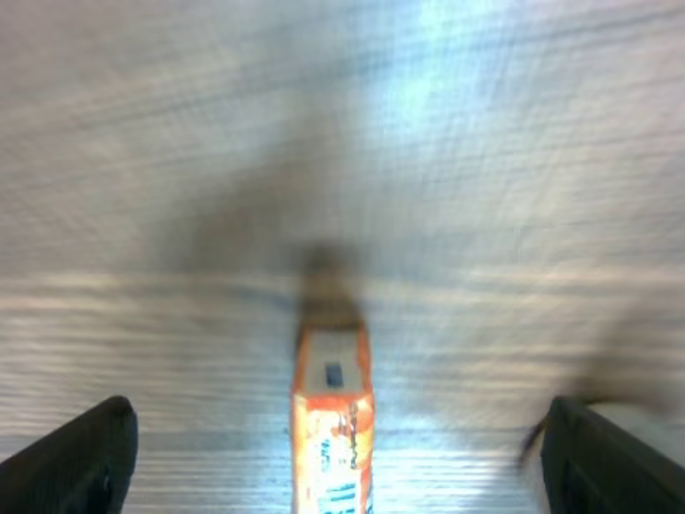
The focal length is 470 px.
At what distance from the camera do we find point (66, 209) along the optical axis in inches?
6.83

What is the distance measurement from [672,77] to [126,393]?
0.792 ft

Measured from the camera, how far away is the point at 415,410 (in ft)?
0.646

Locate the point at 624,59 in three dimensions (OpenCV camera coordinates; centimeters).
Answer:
(9.7, -6.8, 16.1)

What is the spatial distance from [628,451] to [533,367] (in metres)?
0.129

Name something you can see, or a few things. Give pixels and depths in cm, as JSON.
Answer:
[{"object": "packet", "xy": [331, 427], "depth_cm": 13.9}]

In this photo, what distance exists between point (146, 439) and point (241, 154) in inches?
5.13

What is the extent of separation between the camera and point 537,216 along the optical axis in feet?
0.575

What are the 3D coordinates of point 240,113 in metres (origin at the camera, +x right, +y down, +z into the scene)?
(-0.037, -0.051, 0.165)

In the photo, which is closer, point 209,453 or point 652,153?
point 652,153

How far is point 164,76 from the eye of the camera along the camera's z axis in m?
0.161

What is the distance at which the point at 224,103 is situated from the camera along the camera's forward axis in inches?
6.46

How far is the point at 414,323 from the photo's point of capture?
0.186 m

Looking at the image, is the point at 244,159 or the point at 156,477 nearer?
the point at 244,159

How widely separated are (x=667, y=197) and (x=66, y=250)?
9.03 inches

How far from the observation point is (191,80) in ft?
0.531

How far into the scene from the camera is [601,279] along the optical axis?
0.597ft
